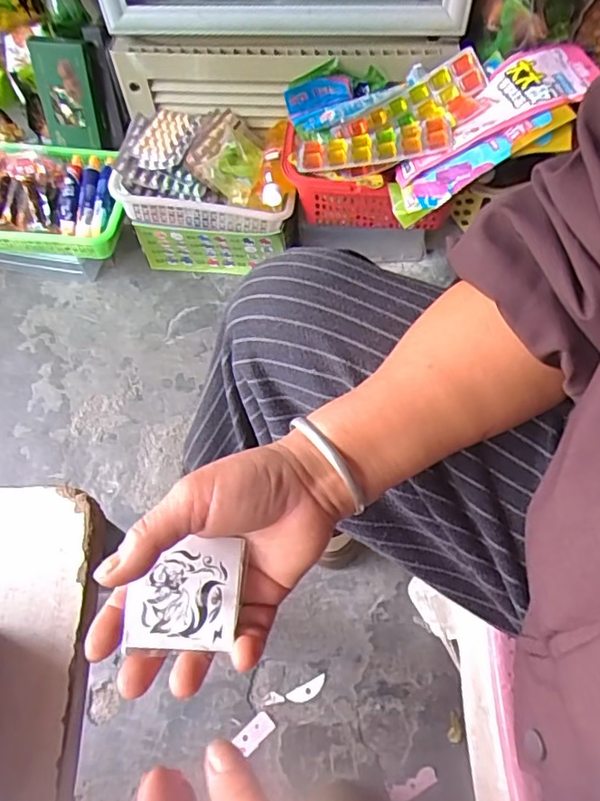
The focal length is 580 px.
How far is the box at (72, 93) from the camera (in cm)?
91.1
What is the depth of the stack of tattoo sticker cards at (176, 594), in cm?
30.0
